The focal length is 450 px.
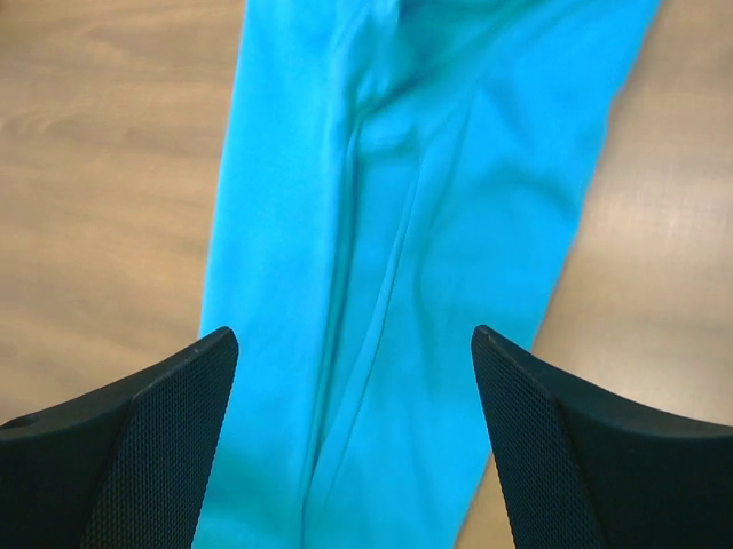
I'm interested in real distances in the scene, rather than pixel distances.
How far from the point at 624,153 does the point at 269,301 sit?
0.773ft

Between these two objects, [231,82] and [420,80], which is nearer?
[420,80]

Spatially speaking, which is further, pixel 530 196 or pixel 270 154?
pixel 270 154

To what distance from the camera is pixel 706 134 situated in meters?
0.219

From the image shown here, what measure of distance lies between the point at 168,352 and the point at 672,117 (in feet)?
1.232

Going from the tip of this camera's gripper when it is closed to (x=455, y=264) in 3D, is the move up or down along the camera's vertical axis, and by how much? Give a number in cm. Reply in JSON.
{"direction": "up", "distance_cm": 2.7}

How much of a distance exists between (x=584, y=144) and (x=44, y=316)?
1.543ft

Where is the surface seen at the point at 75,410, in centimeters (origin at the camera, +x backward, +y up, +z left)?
(-8.1, -2.4, 5.4)

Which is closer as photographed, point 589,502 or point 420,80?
point 589,502

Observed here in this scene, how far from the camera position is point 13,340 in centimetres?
44.0

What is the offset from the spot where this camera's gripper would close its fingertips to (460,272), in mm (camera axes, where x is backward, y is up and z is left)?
(-114, 22, -59)

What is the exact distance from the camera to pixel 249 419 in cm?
34.0

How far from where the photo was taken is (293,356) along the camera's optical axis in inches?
12.43

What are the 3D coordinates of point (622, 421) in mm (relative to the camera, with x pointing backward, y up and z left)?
(-71, -23, -41)

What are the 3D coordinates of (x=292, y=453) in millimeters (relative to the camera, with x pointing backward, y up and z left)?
(-329, -130, 57)

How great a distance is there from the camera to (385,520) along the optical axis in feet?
1.004

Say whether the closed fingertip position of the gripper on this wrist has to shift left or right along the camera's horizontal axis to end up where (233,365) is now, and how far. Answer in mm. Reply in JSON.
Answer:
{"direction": "left", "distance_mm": 39}

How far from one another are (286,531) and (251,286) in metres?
0.187

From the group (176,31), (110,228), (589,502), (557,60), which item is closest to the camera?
(589,502)

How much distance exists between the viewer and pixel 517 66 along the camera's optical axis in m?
0.241

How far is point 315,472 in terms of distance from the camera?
0.322 meters

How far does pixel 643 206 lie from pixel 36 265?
48.9 centimetres

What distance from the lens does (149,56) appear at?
0.337 m

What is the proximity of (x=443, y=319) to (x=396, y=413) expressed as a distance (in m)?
0.072

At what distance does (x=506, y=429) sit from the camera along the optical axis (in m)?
0.115

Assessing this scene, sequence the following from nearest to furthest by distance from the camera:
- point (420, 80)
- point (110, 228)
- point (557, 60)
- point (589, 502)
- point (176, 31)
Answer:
point (589, 502), point (557, 60), point (420, 80), point (176, 31), point (110, 228)

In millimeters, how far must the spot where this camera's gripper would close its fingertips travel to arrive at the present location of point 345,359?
158
